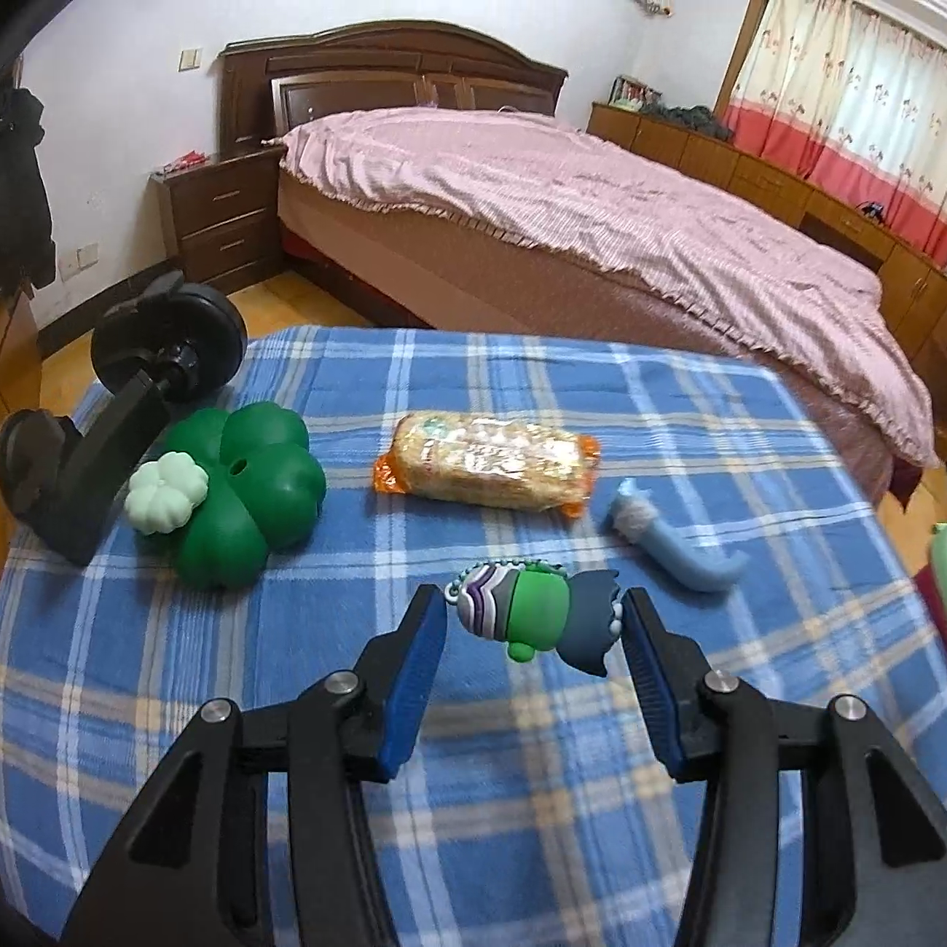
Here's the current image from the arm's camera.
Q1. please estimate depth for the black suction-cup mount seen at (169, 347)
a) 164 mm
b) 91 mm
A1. a)

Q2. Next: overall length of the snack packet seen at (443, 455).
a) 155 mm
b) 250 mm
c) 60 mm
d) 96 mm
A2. d)

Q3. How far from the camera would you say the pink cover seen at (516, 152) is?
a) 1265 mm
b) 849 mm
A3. a)

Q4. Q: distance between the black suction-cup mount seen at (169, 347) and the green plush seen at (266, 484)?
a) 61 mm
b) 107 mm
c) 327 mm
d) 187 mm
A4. b)

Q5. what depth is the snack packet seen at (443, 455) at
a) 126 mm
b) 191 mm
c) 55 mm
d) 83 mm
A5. b)

